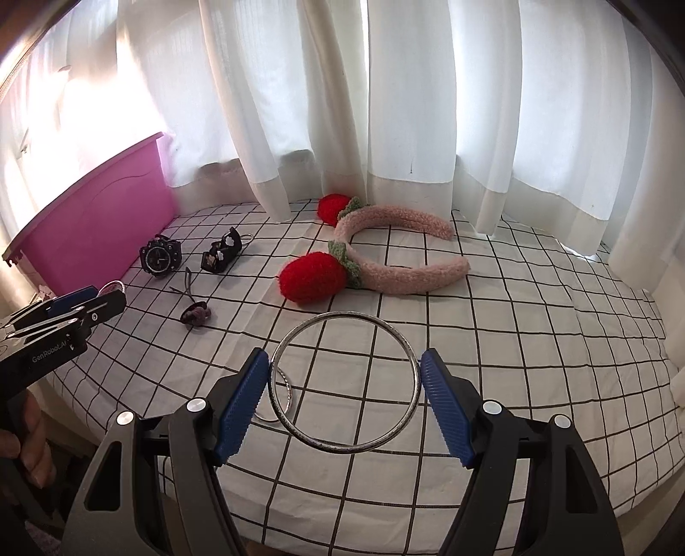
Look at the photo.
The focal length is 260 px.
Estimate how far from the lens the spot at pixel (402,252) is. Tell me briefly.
About 31.1 cm.
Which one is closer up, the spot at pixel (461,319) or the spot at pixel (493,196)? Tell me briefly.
The spot at pixel (461,319) is nearer.
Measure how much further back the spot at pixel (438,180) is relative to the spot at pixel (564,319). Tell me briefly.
By about 7.8 cm.
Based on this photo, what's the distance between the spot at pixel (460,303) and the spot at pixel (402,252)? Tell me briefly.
I'd say 9.8 cm.
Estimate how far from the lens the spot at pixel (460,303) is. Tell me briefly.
Close to 24.8 cm.
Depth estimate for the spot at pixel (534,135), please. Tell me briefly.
About 25.5 cm.
